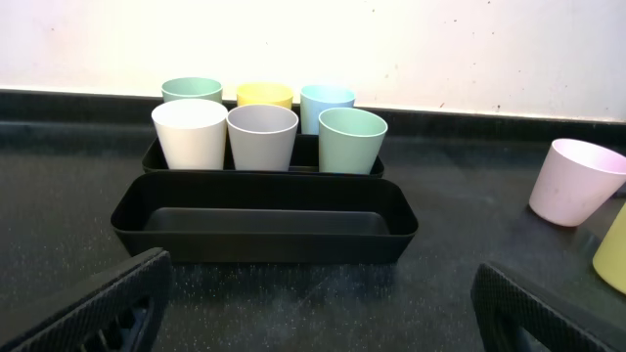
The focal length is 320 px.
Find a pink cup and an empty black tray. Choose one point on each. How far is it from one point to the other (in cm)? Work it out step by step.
Pink cup: at (577, 180), depth: about 34.7 cm
Empty black tray: at (261, 220), depth: about 34.1 cm
Gap across the image: about 35.1 cm
Depth gap = 34.7 - 34.1 = 0.6 cm
Distance = sqrt(gap across the image^2 + depth gap^2) = sqrt(35.1^2 + 0.6^2) = 35.1 cm
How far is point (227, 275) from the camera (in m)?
0.279
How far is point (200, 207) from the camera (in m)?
0.347
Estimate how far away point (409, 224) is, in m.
0.309
